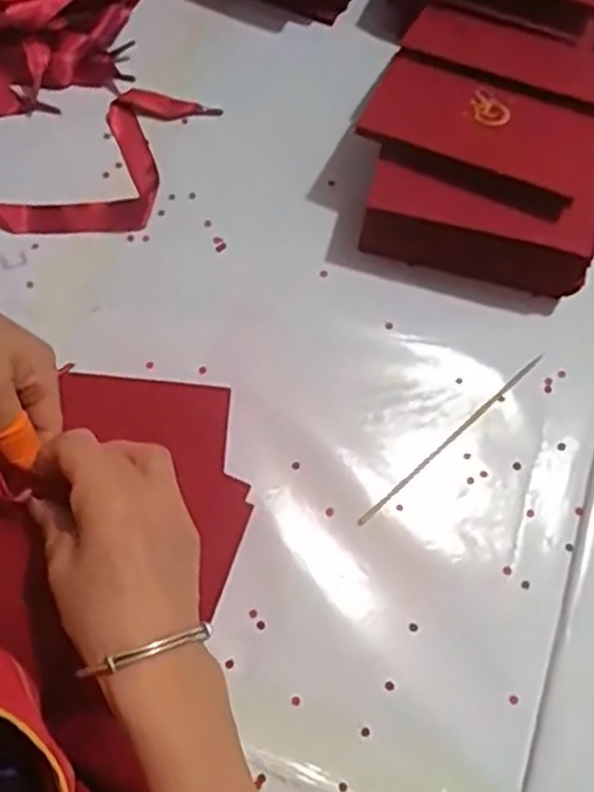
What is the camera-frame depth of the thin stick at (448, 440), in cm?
50.1
